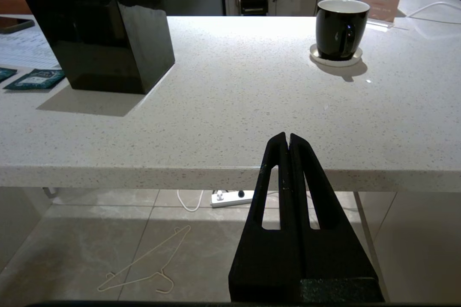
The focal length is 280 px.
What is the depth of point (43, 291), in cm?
108.4
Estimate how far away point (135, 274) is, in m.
1.118
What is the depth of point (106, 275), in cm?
111.9
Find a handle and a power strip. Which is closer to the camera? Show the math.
Handle: at (348, 39), depth ≈ 49.5 cm
Power strip: at (224, 199), depth ≈ 134.7 cm
Depths: 49.5 < 134.7
Answer: handle
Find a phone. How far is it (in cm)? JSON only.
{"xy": [3, 25], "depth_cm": 69.8}
